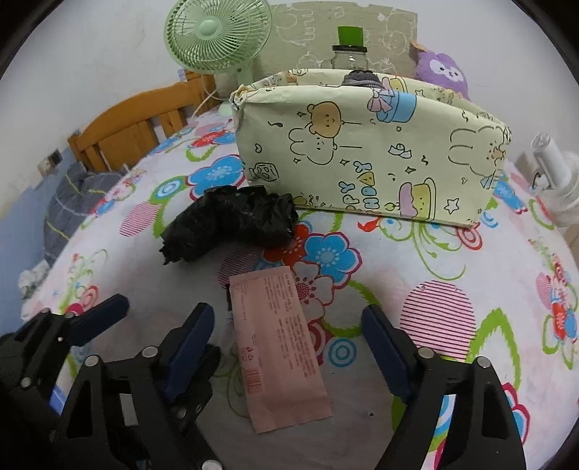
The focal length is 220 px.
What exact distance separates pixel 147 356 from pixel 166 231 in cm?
9.2

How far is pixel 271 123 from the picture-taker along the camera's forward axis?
119mm

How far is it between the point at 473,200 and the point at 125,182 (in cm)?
43.4

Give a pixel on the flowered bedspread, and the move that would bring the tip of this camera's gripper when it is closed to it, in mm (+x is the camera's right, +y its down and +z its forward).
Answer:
[452, 274], offset (114, -18, -5)

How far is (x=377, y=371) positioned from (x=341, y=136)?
0.438ft

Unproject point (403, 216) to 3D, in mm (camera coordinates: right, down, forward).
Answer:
(89, -24, 154)

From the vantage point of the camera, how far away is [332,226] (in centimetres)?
16.5

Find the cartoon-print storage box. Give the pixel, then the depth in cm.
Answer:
(372, 152), 12.2 cm

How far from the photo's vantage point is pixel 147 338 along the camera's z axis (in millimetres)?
119

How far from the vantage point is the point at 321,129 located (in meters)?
0.118

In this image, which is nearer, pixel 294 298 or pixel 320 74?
pixel 294 298

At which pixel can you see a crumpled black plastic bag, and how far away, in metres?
[231,220], 0.137 metres

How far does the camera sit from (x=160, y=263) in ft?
0.522

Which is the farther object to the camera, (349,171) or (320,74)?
(320,74)

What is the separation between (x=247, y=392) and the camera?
9.0 centimetres

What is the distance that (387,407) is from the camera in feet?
0.271

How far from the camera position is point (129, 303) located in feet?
0.428

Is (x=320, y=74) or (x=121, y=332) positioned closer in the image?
(x=121, y=332)

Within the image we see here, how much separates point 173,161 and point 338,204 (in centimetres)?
26.3

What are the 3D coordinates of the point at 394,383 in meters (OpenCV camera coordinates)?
(0.041, 0.052, 0.066)

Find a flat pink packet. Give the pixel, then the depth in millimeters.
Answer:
(280, 347), 104 millimeters
